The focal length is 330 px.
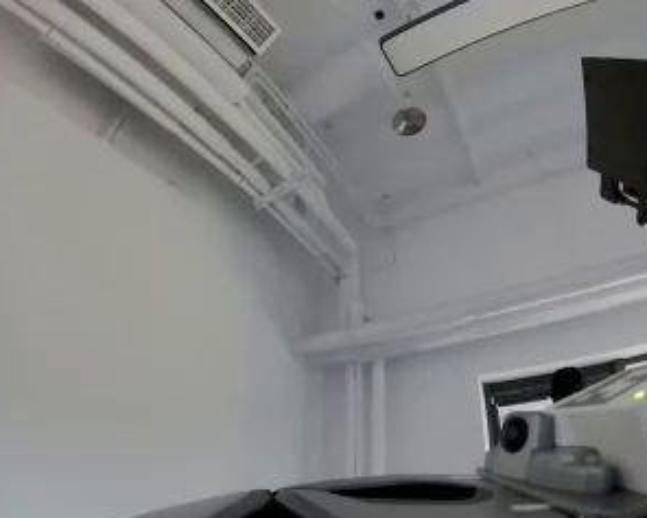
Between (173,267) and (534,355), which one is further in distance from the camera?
(534,355)

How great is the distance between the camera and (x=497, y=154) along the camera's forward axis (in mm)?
2536

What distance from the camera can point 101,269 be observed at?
128.6 cm

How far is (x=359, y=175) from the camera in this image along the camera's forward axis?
2.75 meters

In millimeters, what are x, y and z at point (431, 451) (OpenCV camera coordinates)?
(735, 1195, 1886)

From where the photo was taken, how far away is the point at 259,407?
5.998 ft

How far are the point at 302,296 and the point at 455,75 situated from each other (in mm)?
1926

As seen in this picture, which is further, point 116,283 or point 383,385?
point 383,385

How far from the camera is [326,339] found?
2.17m

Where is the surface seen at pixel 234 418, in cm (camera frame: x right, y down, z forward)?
(-47.7, 88.8, 164.7)

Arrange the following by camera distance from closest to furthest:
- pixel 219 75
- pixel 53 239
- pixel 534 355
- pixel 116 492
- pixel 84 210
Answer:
1. pixel 116 492
2. pixel 53 239
3. pixel 84 210
4. pixel 219 75
5. pixel 534 355

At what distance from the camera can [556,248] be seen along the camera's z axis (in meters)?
2.17

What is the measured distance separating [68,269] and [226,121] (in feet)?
3.53

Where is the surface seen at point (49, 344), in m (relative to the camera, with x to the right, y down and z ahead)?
(-1.052, 0.300, 0.974)

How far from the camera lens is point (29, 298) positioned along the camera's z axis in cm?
96.8

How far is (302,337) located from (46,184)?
193.5 centimetres

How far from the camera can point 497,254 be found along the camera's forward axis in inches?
91.78

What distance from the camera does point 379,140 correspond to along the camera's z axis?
251.2 cm

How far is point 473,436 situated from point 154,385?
75.08 inches

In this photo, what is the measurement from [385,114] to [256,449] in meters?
2.39

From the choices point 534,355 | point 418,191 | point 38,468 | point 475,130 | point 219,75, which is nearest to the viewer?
point 38,468

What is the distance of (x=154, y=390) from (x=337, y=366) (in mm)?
1470
